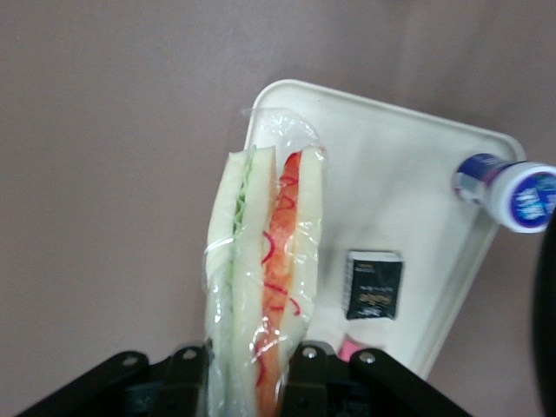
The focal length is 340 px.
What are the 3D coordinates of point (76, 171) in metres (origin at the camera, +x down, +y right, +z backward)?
(-0.038, -0.209, -0.338)

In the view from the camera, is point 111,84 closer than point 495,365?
Yes

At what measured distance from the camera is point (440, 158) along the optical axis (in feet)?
1.071

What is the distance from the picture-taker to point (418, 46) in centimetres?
29.7

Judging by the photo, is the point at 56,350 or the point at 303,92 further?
the point at 56,350

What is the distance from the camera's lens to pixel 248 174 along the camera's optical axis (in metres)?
0.149

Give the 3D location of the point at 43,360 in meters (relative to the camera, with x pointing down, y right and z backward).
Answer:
(0.190, -0.298, -0.414)

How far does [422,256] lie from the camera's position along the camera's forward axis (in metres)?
0.359

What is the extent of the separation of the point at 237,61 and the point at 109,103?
0.426ft

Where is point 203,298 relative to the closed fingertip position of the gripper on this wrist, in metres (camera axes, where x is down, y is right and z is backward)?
(0.049, -0.079, -0.226)

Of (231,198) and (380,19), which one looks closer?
(231,198)

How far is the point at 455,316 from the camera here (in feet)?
1.256

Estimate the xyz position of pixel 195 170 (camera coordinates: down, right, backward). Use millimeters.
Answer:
(-38, -86, -336)

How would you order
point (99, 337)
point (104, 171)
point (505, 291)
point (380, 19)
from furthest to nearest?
point (99, 337) → point (505, 291) → point (104, 171) → point (380, 19)

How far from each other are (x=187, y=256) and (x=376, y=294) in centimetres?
20.4

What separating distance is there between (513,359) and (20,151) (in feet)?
1.960

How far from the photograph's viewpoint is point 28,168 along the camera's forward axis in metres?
0.338

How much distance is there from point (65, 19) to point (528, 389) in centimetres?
64.9

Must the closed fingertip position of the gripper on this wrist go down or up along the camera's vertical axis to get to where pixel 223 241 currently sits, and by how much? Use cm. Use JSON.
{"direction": "up", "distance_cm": 4.0}

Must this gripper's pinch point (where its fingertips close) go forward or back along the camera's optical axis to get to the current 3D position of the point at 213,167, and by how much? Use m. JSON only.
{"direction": "forward", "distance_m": 0.179}

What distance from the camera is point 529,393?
0.416 m

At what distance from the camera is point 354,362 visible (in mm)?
97

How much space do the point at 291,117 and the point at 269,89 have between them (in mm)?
32

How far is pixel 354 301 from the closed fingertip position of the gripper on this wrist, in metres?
0.210

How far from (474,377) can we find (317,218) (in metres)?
0.410

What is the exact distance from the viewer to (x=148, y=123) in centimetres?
32.2

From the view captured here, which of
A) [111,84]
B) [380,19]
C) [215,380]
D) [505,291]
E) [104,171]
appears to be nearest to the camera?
[215,380]
